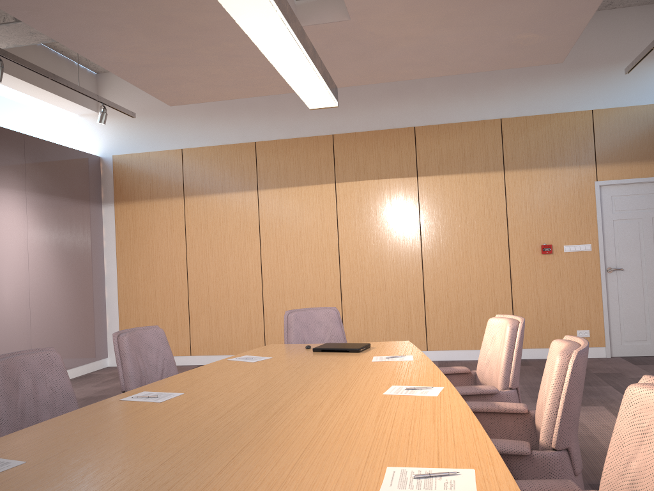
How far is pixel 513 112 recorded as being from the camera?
7.17m

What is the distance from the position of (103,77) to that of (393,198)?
461 cm

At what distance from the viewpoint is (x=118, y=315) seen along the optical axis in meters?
8.14

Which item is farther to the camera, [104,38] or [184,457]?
[104,38]

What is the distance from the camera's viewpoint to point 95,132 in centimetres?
827

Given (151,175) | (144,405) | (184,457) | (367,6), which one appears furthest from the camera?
(151,175)

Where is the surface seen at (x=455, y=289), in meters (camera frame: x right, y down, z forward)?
(1.65, 0.56, 7.25)

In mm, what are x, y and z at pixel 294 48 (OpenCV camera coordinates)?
(-161, -986, 2835)

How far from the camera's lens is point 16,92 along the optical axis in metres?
7.10

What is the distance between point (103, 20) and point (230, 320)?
465 centimetres

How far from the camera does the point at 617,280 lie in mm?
6938

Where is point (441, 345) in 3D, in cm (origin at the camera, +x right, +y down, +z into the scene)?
(147, 128, 726)

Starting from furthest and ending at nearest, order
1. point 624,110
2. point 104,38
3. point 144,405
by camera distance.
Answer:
point 624,110 > point 104,38 > point 144,405

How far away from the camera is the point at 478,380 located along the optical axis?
137 inches

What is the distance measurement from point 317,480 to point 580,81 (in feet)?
22.7

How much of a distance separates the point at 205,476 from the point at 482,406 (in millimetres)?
1507

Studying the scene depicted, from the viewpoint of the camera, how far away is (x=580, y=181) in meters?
6.99

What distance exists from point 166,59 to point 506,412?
385cm

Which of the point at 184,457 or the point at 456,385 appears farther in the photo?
the point at 456,385

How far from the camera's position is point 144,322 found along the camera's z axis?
8051 millimetres

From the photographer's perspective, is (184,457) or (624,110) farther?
(624,110)

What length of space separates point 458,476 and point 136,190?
747 cm

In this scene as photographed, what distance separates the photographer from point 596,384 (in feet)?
18.2
